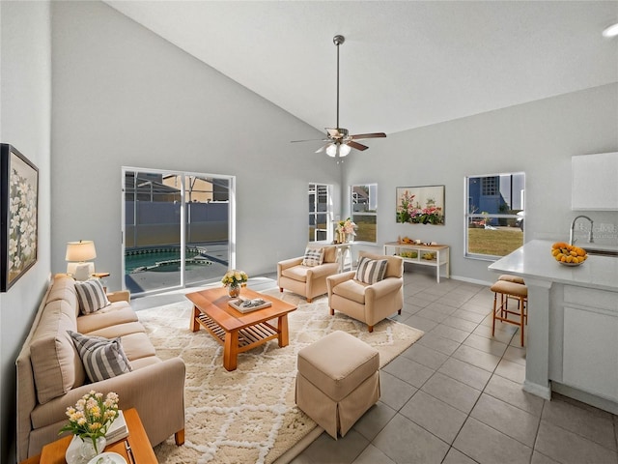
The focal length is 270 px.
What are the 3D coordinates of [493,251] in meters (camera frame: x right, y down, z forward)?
(3.64, 0.39, 5.38)

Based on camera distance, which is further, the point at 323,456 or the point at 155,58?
the point at 155,58

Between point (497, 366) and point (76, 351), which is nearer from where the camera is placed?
point (76, 351)

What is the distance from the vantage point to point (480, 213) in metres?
5.53

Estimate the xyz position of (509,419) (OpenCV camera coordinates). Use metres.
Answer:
(1.48, 1.38, 2.03)

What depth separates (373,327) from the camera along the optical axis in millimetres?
3490

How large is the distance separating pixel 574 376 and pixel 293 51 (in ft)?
16.6

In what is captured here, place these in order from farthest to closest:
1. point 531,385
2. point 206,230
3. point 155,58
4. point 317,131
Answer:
point 206,230, point 317,131, point 155,58, point 531,385

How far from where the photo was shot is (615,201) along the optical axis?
371 cm

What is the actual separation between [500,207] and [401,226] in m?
2.04

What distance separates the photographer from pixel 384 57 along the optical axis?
13.2 ft

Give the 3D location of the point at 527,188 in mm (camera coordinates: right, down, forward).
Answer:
(3868, -760, 4836)

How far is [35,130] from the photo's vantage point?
2.54 meters

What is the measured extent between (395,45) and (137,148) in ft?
14.0

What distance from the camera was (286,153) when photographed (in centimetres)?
648

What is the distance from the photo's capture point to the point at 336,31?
3691mm

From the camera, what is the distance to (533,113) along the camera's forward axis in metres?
4.67

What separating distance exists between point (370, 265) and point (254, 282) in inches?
103

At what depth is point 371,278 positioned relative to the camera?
3850 mm

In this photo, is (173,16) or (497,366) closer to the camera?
(497,366)

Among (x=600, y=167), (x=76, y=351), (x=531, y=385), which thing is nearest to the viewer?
(x=76, y=351)

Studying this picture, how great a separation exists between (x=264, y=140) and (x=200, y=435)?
540cm

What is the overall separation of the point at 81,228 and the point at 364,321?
4318 mm
